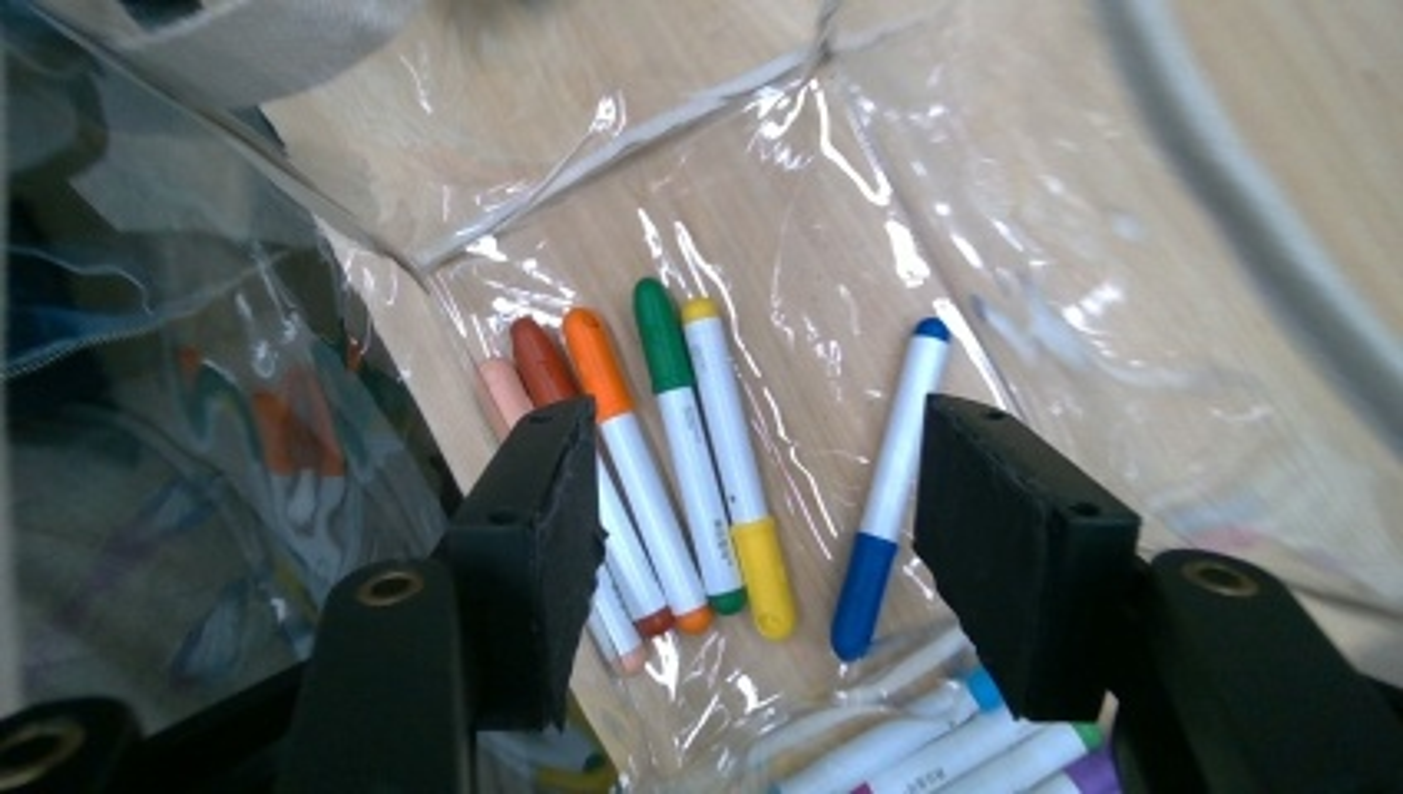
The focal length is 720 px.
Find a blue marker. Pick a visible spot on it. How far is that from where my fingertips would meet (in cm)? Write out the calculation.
Where the fingertips would meet: pixel (756, 438), depth ≈ 11.2 cm
Blue marker: pixel (891, 487), depth ≈ 27.5 cm
Forward = object depth - fingertip depth = 27.5 - 11.2 = 16.3 cm
Right of the fingertips ≈ 6.4 cm
Down from the fingertips ≈ 2.8 cm
Distance = sqrt(forward^2 + right^2 + down^2) = sqrt(16.3^2 + 6.4^2 + 2.8^2) = 17.7 cm
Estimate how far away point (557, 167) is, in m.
0.304
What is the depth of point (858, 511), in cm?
28.9
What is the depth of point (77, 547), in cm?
25.9
